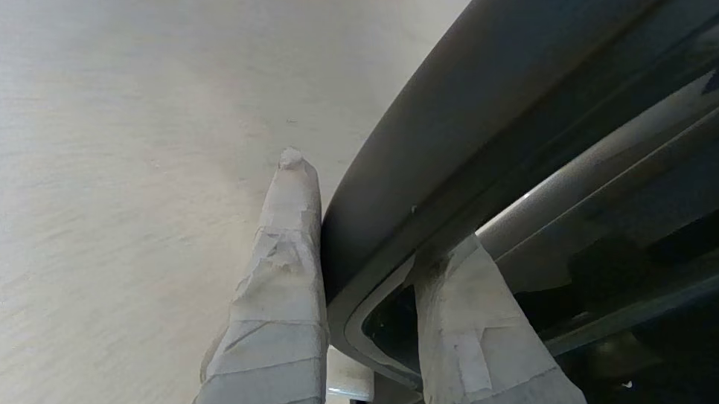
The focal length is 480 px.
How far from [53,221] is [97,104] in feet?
0.284

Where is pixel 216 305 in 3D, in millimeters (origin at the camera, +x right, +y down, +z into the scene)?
(-78, 56, 253)

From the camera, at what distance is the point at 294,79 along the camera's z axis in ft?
1.228

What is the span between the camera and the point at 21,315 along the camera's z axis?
0.210 m

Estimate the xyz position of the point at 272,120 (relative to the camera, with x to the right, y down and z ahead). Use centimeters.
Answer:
(-6.3, -5.8, 34.2)

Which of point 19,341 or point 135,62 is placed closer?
point 19,341

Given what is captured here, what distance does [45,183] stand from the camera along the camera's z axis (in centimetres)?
24.8

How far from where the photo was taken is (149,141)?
0.951 ft

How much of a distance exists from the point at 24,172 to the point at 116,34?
0.128 metres

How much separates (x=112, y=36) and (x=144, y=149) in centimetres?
9.9

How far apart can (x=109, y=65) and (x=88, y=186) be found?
9.7 centimetres

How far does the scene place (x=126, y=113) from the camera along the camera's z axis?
11.57 inches

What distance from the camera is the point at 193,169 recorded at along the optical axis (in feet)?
0.962

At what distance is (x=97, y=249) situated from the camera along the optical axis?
24.2 cm

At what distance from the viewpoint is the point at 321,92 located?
0.379m

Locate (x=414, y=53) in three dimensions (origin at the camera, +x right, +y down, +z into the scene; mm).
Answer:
(51, -141, 465)

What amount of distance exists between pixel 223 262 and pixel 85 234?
0.244ft

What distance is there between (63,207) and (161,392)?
11.3 centimetres

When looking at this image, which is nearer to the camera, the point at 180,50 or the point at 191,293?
the point at 191,293

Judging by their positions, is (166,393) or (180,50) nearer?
(166,393)

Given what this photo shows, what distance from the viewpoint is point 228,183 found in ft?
0.980
